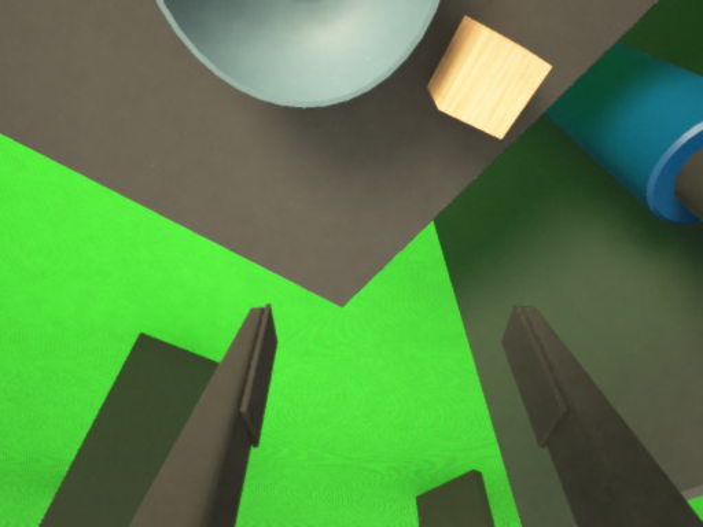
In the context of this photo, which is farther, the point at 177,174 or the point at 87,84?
the point at 177,174

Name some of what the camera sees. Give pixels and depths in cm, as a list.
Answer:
- cube [485,78]: 21.6 cm

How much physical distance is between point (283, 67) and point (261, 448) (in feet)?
7.391

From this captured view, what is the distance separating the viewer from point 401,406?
1892 mm

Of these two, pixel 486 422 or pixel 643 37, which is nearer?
pixel 643 37

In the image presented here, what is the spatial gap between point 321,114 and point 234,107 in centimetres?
5.9

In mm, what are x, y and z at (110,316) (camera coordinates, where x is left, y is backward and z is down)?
(895, -1489, 196)

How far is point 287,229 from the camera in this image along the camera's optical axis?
33.1 cm

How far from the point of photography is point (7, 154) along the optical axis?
108.4cm

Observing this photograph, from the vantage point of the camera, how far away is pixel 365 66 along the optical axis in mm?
220

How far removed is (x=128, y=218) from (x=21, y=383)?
3.781 feet

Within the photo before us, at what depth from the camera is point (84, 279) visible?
4.500 feet

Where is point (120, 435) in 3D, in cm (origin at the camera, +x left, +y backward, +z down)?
(73.7, -127.8, 54.9)

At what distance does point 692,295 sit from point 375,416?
176.7 cm

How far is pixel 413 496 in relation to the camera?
8.403 feet

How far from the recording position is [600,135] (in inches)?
13.33

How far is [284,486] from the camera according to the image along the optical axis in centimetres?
245.9

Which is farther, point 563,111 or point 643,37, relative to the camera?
point 643,37
